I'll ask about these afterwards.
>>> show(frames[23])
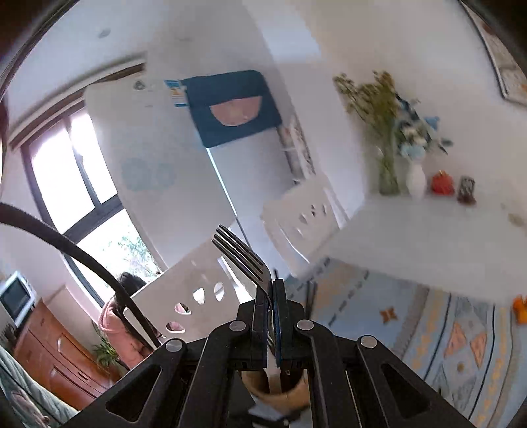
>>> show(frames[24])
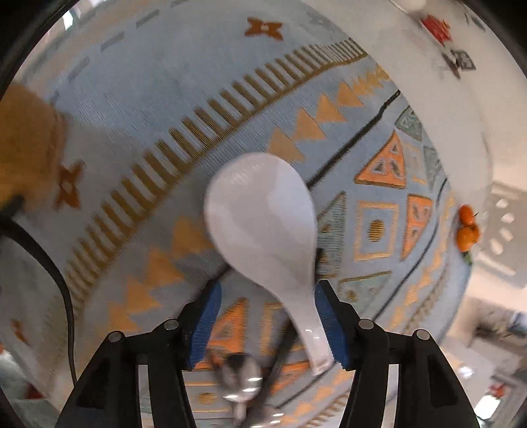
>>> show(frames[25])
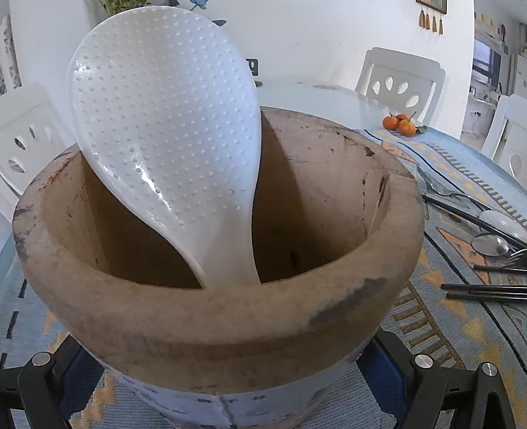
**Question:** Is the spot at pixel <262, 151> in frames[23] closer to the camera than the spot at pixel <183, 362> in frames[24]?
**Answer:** No

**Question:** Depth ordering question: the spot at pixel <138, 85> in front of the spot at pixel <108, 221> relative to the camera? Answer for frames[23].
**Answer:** Yes

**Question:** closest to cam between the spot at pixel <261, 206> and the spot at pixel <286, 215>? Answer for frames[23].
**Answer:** spot at pixel <286, 215>

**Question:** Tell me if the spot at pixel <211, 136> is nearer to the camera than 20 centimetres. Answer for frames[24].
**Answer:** Yes

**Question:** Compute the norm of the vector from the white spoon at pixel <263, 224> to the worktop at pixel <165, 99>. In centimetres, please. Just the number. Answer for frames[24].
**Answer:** 10.2

